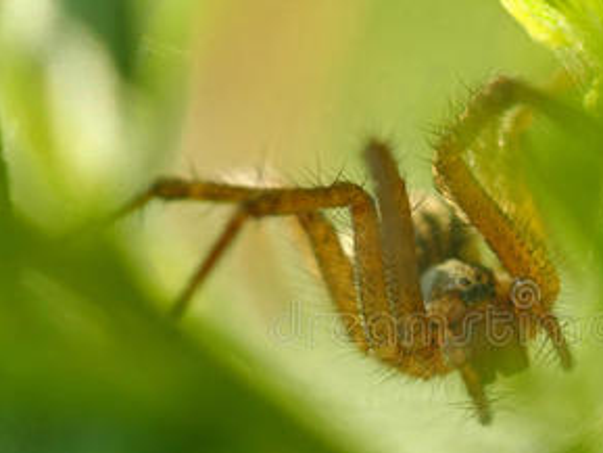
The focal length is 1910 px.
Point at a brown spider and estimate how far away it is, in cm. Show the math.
Pixel: (416, 257)
Opposite edges: (161, 178), (553, 299)
Apparent size = sqrt((553 - 161)**2 + (299 - 178)**2) = 410 px
Physical size ~ 1.5 cm
Depth = focal length * physical size / apparent size = 1910 * 1.5 / 410 = 7.0 cm
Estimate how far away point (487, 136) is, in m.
0.068
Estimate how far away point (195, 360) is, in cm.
5.0
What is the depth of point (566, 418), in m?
0.060
